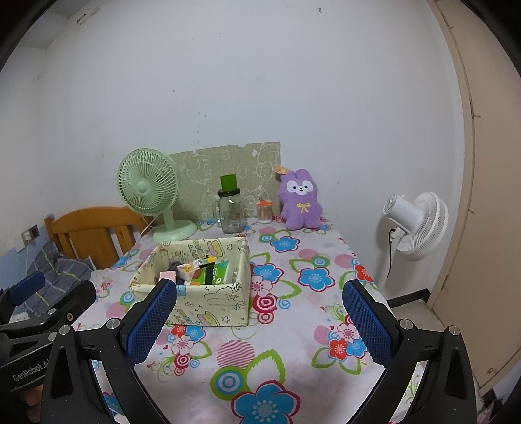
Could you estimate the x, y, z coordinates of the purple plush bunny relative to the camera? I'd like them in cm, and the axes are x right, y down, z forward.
[12.8, -10.9, 65.3]

